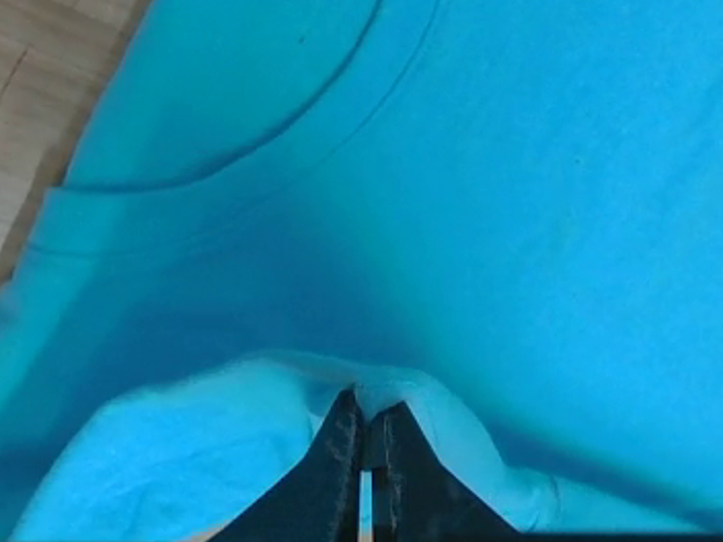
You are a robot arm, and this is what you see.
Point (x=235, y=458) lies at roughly 21.8 cm from the camera.
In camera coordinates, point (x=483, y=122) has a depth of 25.6 cm.
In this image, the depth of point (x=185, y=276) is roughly 24.0 cm.
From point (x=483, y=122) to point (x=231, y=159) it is 8.2 cm.
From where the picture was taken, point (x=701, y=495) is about 40.3 cm away.
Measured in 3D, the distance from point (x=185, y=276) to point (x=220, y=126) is 4.6 cm.
